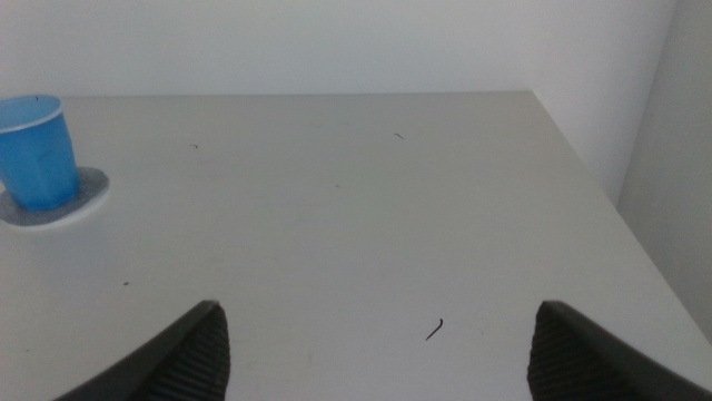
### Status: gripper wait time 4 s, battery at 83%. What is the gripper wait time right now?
The gripper wait time is 4 s.

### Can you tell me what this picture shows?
It shows a mostly bare, pale tabletop with a blue cup on a round grey and white base at the left, and two dark gripper fingers at the bottom edge.

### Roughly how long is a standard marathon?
A standard marathon is about 42.2 kilometres long.

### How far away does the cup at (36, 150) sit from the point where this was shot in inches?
15.2 inches.

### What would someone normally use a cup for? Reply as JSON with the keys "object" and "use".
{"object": "cup", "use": "holding drinks"}

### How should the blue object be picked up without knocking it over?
Grip it gently by its sides and lift it straight up, without squeezing too hard.

